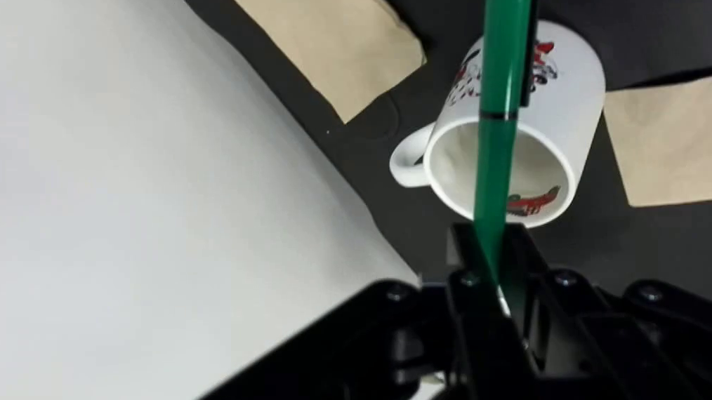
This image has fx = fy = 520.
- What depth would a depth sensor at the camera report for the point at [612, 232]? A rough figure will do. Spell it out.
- four hundred twelve millimetres
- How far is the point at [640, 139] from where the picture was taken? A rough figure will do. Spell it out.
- three hundred forty-three millimetres
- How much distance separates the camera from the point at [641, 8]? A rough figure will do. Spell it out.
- two hundred eighty-seven millimetres
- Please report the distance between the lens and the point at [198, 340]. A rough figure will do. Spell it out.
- five hundred twenty-one millimetres
